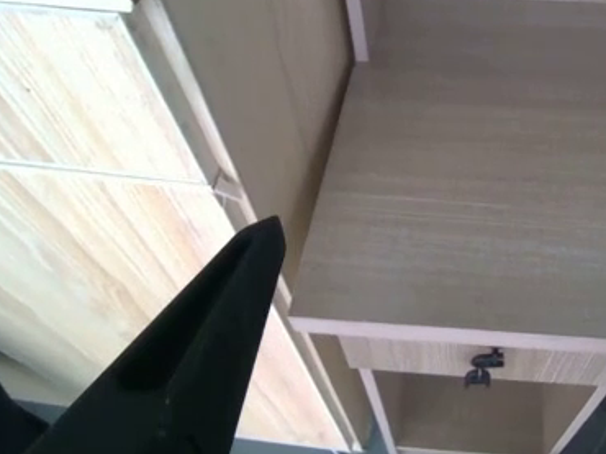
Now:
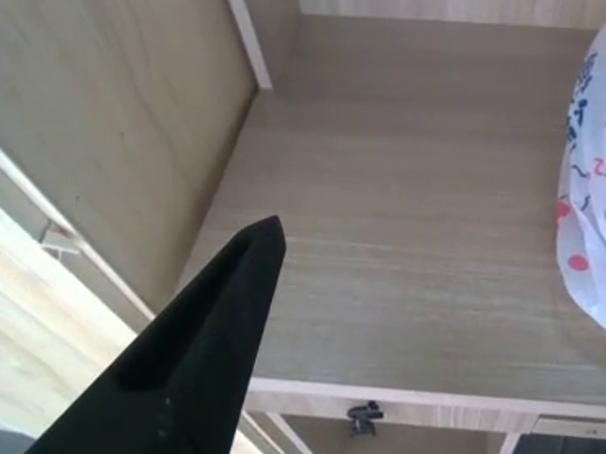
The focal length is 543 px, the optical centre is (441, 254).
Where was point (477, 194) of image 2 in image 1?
[578, 157]
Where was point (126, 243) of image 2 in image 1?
[267, 197]
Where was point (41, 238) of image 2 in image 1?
[214, 184]
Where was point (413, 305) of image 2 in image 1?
[532, 258]
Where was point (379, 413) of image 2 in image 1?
[500, 361]
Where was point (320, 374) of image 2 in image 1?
[454, 320]
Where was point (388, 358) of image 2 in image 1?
[517, 305]
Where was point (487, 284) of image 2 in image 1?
[599, 239]
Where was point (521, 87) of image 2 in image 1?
[605, 60]
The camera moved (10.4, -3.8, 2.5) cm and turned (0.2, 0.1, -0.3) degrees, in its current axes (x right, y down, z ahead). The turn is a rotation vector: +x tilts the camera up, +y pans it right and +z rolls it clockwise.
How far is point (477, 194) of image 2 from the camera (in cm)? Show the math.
Match in image 1: (578, 157)
Lens distortion: small
Without the rotation = (578, 157) rotated by (-0.2, -0.1, 0.3) degrees = (577, 160)
Shift in x = 577 − 477 = 100 px
Pixels from centre = 577 − 441 = 136 px
Depth = (focal length × move right − pixels from centre × move ahead) / shift = (543 × 10.4 − 136 × 2.5) / 100 = (5647.2 − 340) / 100 = 5307.2 / 100 = 53.1 cm
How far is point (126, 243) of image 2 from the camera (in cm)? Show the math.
Match in image 1: (267, 197)
Lens distortion: small
Without the rotation = (267, 197) rotated by (-0.2, -0.1, 0.3) degrees = (266, 198)
Shift in x = 266 − 126 = 140 px
Pixels from centre = 266 − 441 = -175 px
Depth = (focal length × move right − pixels from centre × move ahead) / shift = (543 × 10.4 − (-175) × 2.5) / 140 = (5647.2 − (-437.5)) / 140 = 6084.7 / 140 = 43.5 cm
